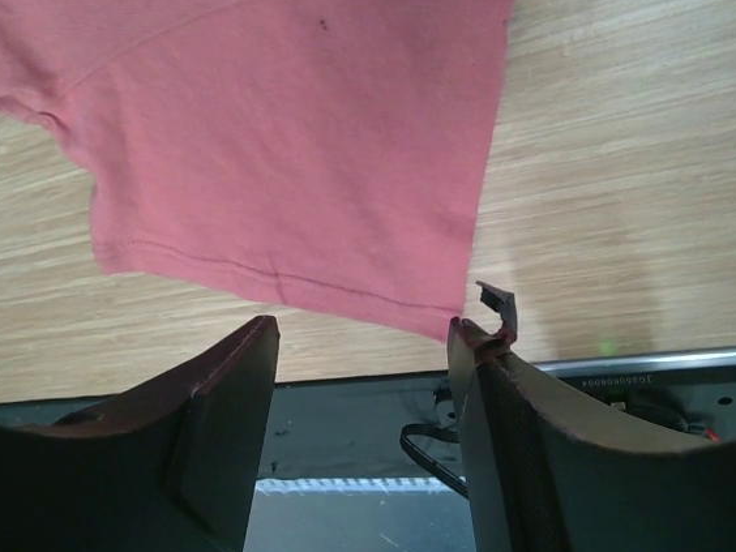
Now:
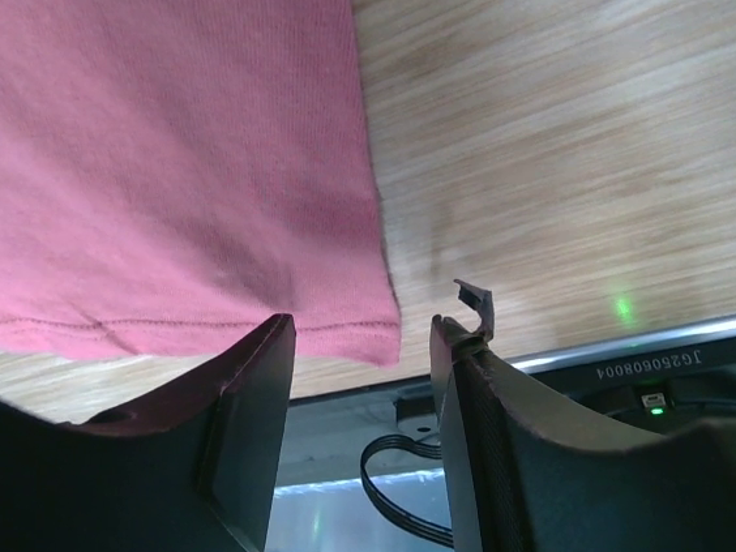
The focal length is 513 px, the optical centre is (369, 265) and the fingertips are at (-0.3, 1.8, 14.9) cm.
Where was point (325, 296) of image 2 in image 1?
[424, 281]
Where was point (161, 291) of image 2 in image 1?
[328, 258]
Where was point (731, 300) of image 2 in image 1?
[671, 338]
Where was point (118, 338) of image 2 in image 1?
[281, 289]
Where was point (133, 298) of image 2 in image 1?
[308, 260]
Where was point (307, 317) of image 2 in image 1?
[407, 295]
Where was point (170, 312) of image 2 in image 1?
[324, 275]
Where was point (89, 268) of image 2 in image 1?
[295, 233]
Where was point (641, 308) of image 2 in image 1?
[614, 333]
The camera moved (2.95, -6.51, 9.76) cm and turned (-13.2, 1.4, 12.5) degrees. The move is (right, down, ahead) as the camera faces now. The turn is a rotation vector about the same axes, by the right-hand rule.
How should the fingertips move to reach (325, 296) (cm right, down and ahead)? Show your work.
In image 1: (424, 281)
Lens distortion: small
With the camera's turn undone = (424, 281) rotated by (13.2, -1.4, -12.5) degrees = (402, 151)
Parallax in y = 151 − 296 = -145 px
Pixels from centre = 151 − 265 = -114 px
Depth = (focal length × move down − pixels from centre × move ahead) / parallax = (513 × (-6.51) − (-114) × 9.76) / (-145) = (-3339.63 − (-1112.64)) / (-145) = -2226.99 / (-145) = 15.4 cm
Right of the camera = (x − centre x) × depth / focal length = (325 − 369) × 15.4 / 513 = -1.3 cm
Down from the camera = (y − centre y) × depth / focal length = (296 − 265) × 15.4 / 513 = 0.9 cm
Offset = (right, down, depth) − fingertips = (-1.3, 0.9, 15.4) − (-0.3, 1.8, 14.9) = (-1.0, -0.9, 0.5) cm
Between the fingers? maybe
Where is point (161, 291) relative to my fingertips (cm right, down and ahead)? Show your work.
In image 1: (328, 258)
Lens distortion: small
With the camera's turn undone = (328, 258) rotated by (13.2, -1.4, -12.5) degrees = (300, 149)
Parallax in y = 149 − 291 = -142 px
Pixels from centre = 149 − 265 = -116 px
Depth = (focal length × move down − pixels from centre × move ahead) / parallax = (513 × (-6.51) − (-116) × 9.76) / (-142) = (-3339.63 − (-1132.16)) / (-142) = -2207.47 / (-142) = 15.5 cm
Right of the camera = (x − centre x) × depth / focal length = (161 − 369) × 15.5 / 513 = -6.3 cm
Down from the camera = (y − centre y) × depth / focal length = (291 − 265) × 15.5 / 513 = 0.8 cm
Offset = (right, down, depth) − fingertips = (-6.3, 0.8, 15.5) − (-0.3, 1.8, 14.9) = (-6.0, -1.0, 0.6) cm
Between the fingers? no
